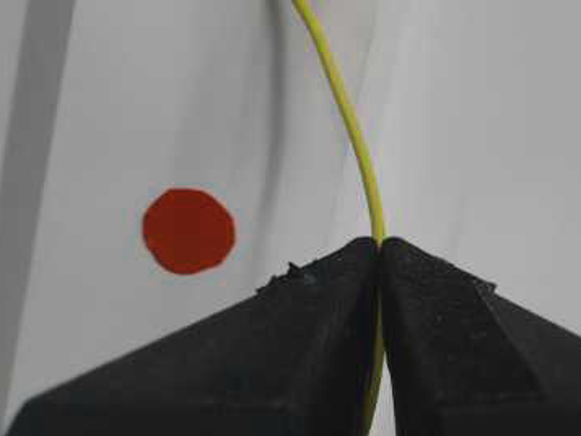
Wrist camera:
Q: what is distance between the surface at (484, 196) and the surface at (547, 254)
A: 19mm
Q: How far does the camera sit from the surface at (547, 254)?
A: 215mm
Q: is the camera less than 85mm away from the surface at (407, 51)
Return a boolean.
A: False
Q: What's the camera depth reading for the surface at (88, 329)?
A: 196mm
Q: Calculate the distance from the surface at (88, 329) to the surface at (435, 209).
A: 73mm
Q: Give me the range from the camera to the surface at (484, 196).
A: 212mm
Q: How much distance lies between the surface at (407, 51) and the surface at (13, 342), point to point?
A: 95mm
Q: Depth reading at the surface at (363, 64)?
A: 190mm
